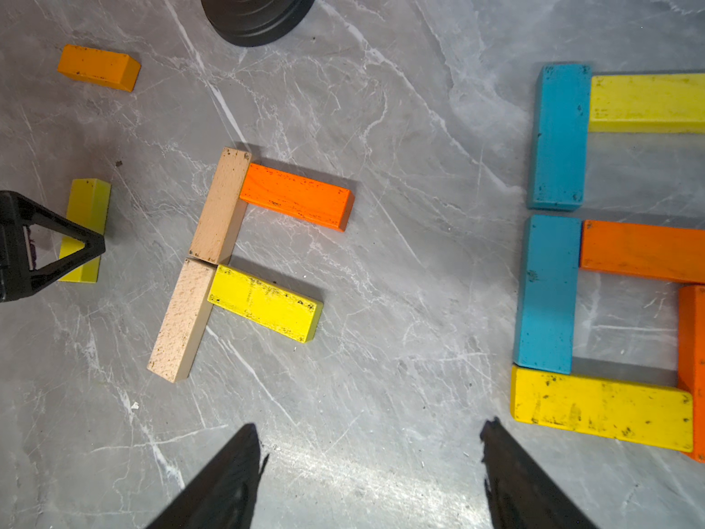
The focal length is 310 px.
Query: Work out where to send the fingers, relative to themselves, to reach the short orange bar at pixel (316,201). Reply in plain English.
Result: My fingers reach the short orange bar at pixel (316,201) once I move 4 cm to the left, 3 cm up and 17 cm forward.
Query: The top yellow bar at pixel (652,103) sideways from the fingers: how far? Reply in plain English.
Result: Compared with the fingertips, the top yellow bar at pixel (652,103) sits off to the side by 17 cm to the right.
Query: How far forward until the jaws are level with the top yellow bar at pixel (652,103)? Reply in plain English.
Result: Measured along the approach axis, the fingertips are short of the top yellow bar at pixel (652,103) by 15 cm.
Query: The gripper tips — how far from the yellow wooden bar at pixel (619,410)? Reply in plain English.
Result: The straight-line distance between the gripper tips and the yellow wooden bar at pixel (619,410) is 16 cm.
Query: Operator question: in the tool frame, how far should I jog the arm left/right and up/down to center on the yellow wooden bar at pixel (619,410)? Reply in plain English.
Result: The sideways and vertical offset from the gripper's axis to the yellow wooden bar at pixel (619,410) is 14 cm to the right and 6 cm down.
